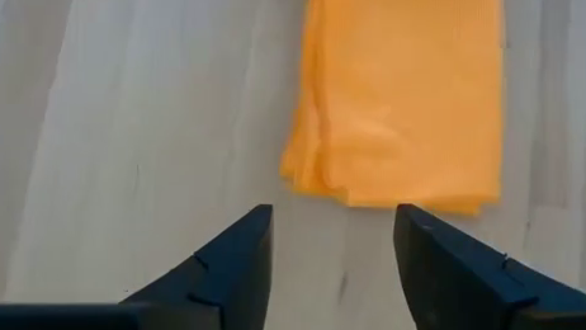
What's the distance from my viewpoint to the surface at (x=468, y=149), in metres? Answer: 0.301 meters
Depth estimate for the surface at (x=340, y=210), please. In metres, please. Answer: 0.310 meters
What is the depth value of the surface at (x=395, y=122), in metres? Answer: 0.298 meters
Depth estimate for the surface at (x=119, y=211), please. In metres, please. Answer: 0.298 meters
